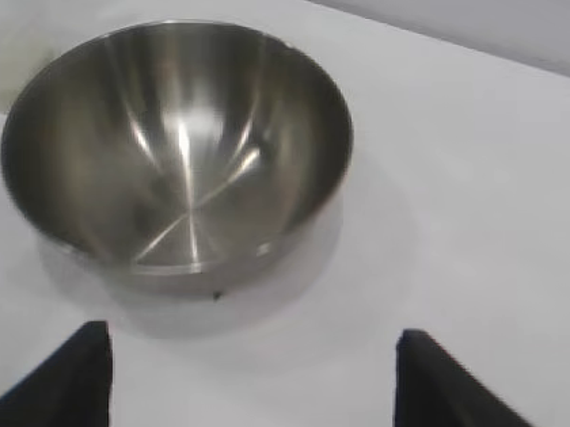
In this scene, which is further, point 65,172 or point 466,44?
point 466,44

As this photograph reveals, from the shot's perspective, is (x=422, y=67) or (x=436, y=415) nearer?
(x=436, y=415)

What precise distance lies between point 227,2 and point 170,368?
0.360 meters

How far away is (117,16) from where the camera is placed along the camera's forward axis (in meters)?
0.613

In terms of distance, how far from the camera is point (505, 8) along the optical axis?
556 mm

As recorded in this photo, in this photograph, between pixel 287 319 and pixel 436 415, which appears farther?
pixel 287 319

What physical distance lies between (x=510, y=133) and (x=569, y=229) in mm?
94

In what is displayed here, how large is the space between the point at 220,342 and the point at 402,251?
132mm

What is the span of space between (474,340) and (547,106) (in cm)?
22.3

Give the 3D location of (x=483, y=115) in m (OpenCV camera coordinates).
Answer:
(0.151, -0.075, 0.535)

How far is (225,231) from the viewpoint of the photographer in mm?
441

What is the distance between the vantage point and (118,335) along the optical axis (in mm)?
409

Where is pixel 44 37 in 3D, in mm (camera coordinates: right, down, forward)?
(-208, -153, 594)

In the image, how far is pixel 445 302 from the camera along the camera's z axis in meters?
0.425

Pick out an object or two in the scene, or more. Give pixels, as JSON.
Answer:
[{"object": "bowl", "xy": [178, 143]}]

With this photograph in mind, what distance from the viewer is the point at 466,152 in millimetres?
509

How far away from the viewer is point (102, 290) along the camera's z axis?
1.398ft

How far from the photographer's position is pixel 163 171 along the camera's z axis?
46.1 centimetres
